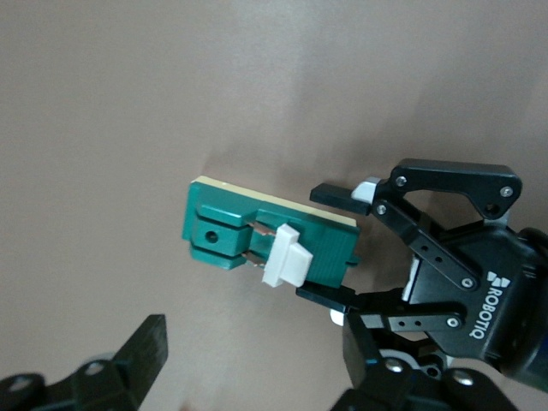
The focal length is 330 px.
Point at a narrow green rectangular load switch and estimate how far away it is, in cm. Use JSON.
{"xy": [236, 226], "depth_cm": 20.2}
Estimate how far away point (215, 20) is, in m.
0.21
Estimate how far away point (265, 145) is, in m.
0.23
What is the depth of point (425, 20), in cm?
19.2
